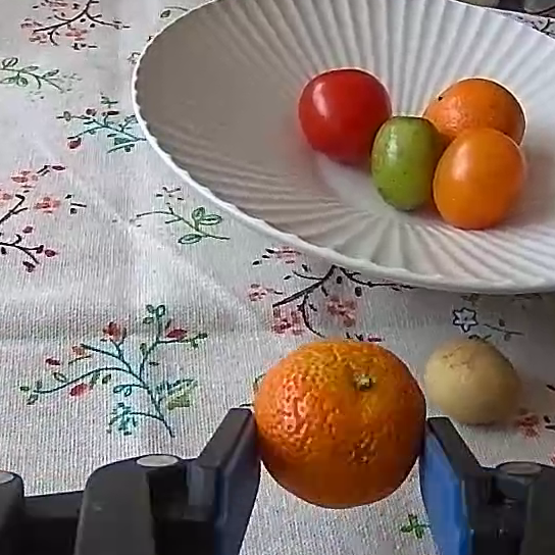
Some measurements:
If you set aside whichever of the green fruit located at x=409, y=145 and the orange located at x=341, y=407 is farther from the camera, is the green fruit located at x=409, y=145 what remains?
no
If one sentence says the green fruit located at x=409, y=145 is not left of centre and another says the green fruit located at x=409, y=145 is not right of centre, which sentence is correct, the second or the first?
the first
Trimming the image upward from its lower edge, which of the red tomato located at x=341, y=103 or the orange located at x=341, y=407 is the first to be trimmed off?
the orange
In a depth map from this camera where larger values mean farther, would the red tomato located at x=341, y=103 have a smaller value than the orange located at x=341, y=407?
no
